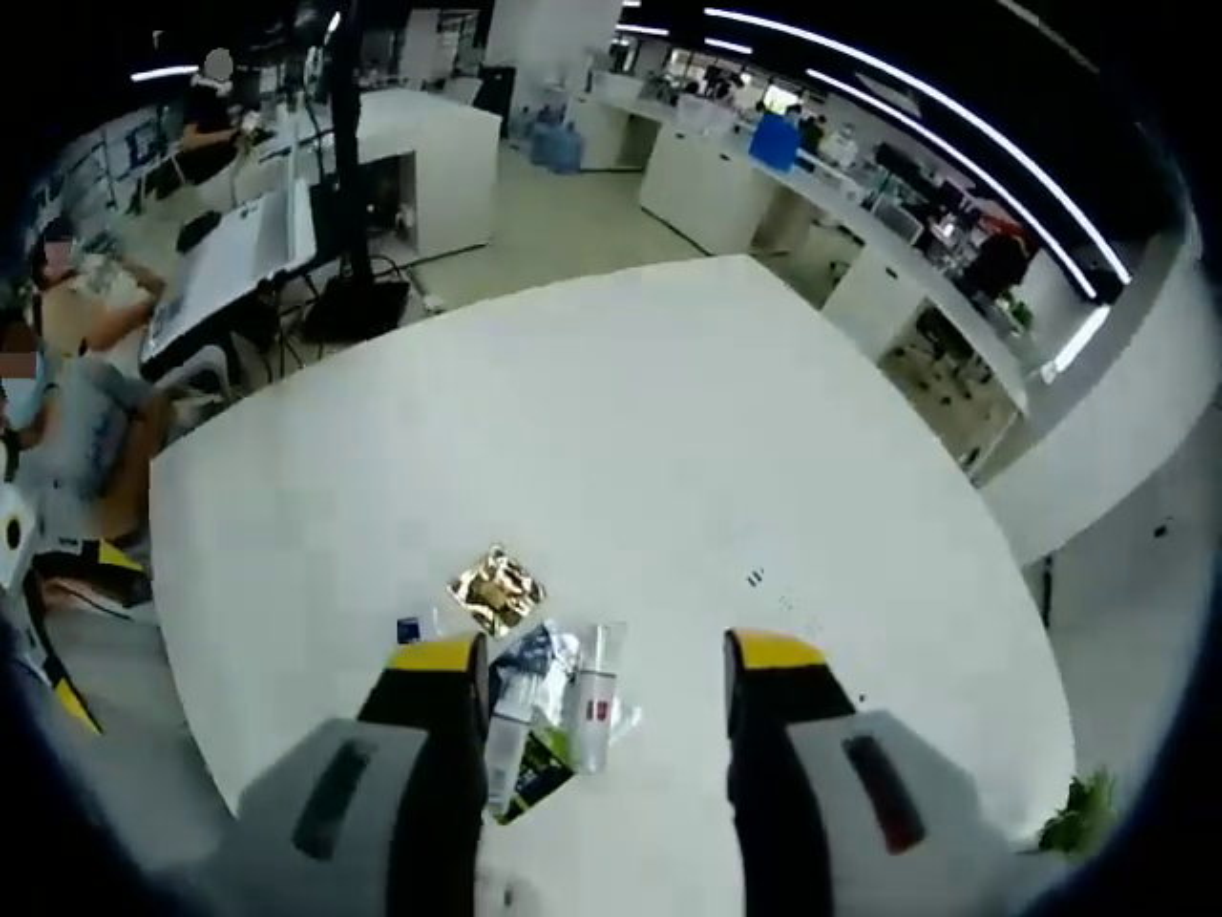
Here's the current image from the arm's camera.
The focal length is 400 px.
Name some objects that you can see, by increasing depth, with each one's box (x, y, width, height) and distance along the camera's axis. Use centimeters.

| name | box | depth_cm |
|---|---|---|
| clear plastic tube | [485, 672, 53, 144] | 23.2 |
| green black packet | [496, 726, 79, 99] | 23.7 |
| clear plastic tube | [569, 625, 55, 149] | 26.2 |
| gold foil wrapper | [449, 544, 97, 94] | 31.3 |
| white cabinet | [414, 105, 84, 153] | 134.6 |
| white cabinet | [823, 246, 103, 117] | 156.2 |
| blue box | [748, 113, 52, 59] | 171.1 |
| white cabinet | [640, 128, 137, 126] | 208.4 |
| blue water jug | [529, 120, 30, 48] | 249.7 |
| white cabinet | [565, 96, 63, 74] | 251.1 |
| blue water jug | [552, 122, 32, 52] | 259.9 |
| blue water jug | [508, 105, 27, 44] | 274.6 |

